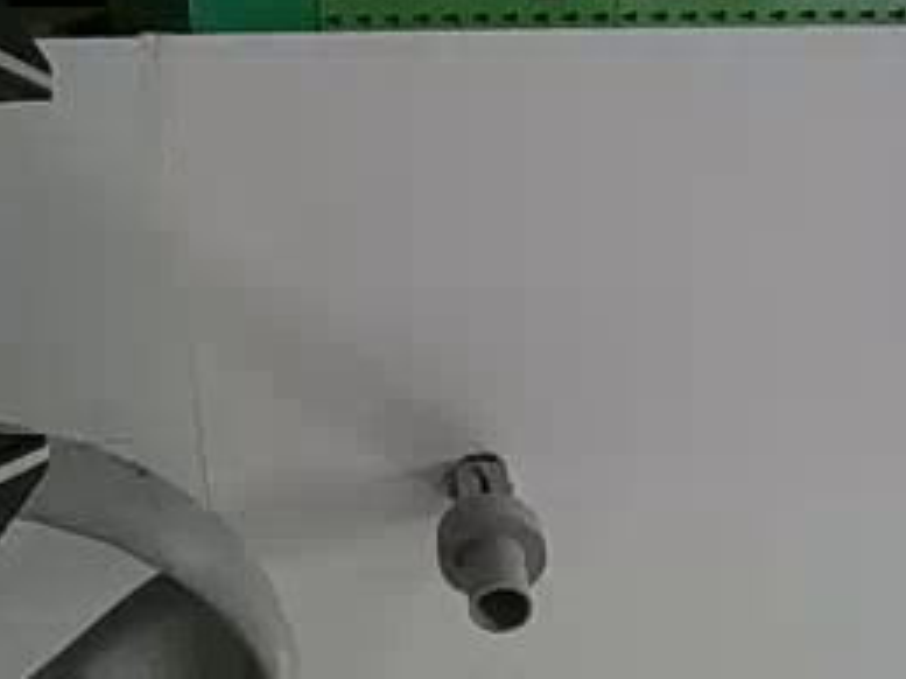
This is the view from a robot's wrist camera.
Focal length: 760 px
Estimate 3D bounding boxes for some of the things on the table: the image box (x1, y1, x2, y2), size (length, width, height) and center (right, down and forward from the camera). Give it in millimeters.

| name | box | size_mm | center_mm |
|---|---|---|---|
| gray plastic nozzle | [437, 455, 546, 634] | [63, 55, 116] | [20, 120, 506] |

